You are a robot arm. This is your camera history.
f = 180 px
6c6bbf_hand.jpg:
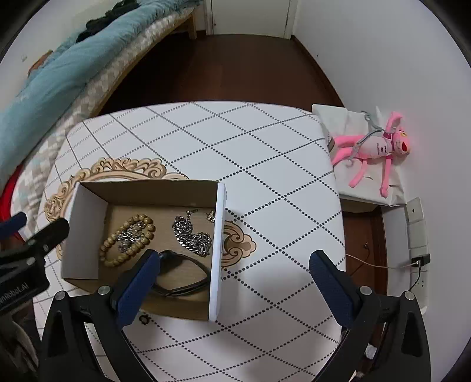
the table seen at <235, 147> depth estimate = 0.255 metres
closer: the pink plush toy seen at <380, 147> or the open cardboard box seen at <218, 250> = the open cardboard box
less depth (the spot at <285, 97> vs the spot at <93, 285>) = the spot at <93, 285>
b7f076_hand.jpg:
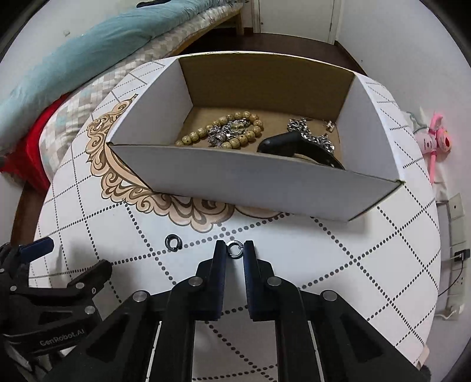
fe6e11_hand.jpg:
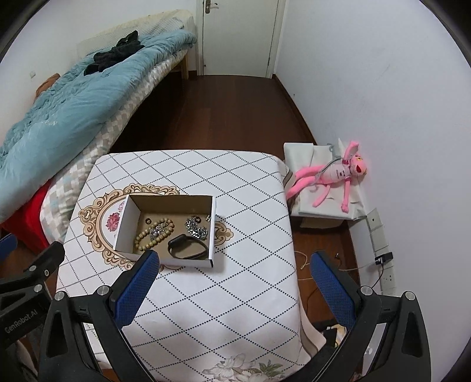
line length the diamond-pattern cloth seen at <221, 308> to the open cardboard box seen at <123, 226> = 0.238 metres
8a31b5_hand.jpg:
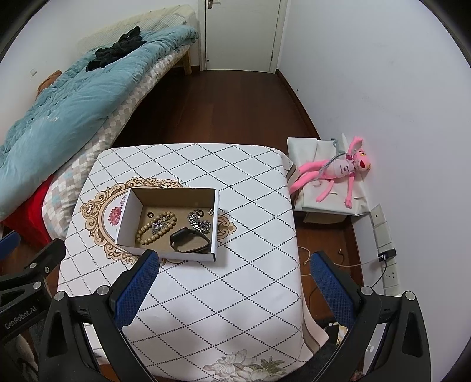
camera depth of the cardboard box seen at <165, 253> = 0.278 metres
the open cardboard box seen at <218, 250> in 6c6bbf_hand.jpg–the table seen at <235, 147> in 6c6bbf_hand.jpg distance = 0.166 metres
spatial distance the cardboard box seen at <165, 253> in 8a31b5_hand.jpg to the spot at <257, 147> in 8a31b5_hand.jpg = 0.363 metres
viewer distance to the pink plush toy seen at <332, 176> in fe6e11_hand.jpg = 0.733 metres
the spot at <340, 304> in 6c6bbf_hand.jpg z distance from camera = 0.063 metres
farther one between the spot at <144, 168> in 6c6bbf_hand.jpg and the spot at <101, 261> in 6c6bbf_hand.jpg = the spot at <144, 168> in 6c6bbf_hand.jpg
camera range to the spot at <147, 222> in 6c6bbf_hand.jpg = 0.206 metres
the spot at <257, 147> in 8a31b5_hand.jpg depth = 0.488 metres
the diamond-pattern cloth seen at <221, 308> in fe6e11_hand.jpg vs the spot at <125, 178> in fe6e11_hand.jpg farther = the spot at <125, 178> in fe6e11_hand.jpg
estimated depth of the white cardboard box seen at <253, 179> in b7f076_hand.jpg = 0.100 metres
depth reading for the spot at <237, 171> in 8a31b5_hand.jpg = 0.440 metres
